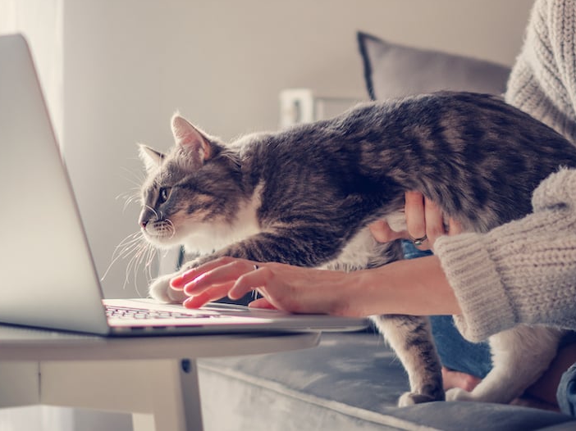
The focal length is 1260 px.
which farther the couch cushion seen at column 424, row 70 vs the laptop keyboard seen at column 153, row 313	the couch cushion
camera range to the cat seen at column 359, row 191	1.209 m
